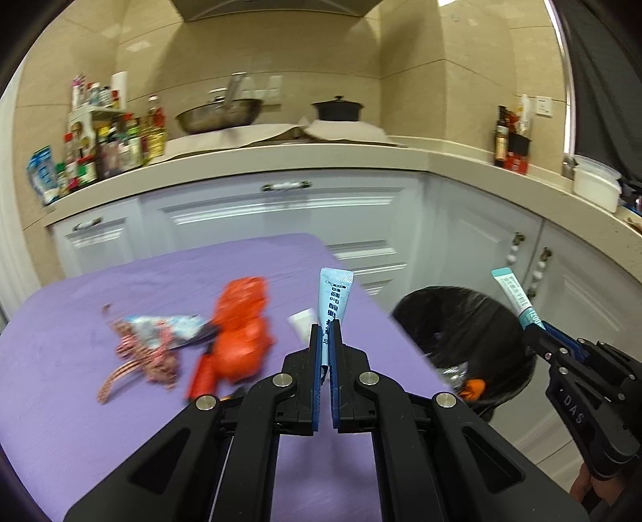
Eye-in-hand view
Q1. Checking: how far is point (282, 114) from point (470, 345)?
a: 1.110 meters
b: 0.699 meters
A1. a

Q2. Judging by depth only, is point (207, 146) nearer to the viewer than point (140, 420)?
a: Yes
b: No
A2. b

Q3. How far does the camera sit from point (396, 461)?
a: 0.041 meters
b: 0.026 meters
c: 0.017 meters
d: 0.010 meters
A3. a

Q4. Relative to the camera, is point (470, 345) nearer than point (282, 114)?
a: Yes
b: No
A4. a

Q5. Estimate how far from the lens point (169, 255) is.
a: 0.104 meters
b: 0.407 meters
c: 0.258 meters
d: 0.164 meters
A5. b

Q6. How far off is point (361, 124) from whoever took this picture?
a: 1.448 meters
b: 0.719 meters
c: 5.878 meters
d: 2.918 meters
A6. b

